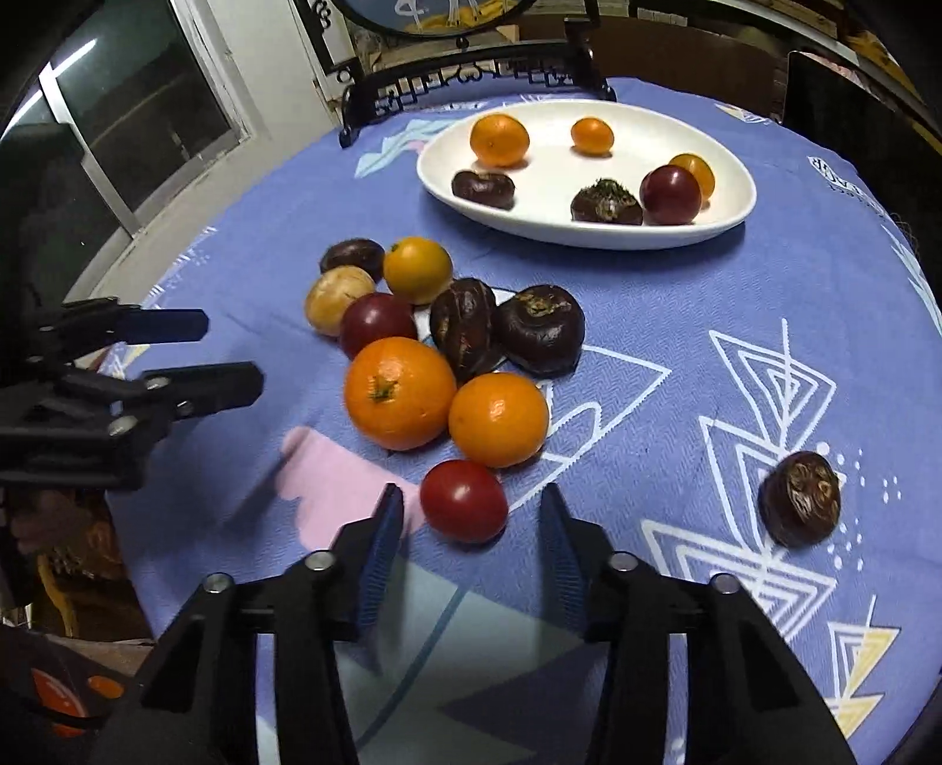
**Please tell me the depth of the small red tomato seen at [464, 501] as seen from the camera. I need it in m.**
0.115 m

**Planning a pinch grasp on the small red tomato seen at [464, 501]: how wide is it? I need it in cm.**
3.0 cm

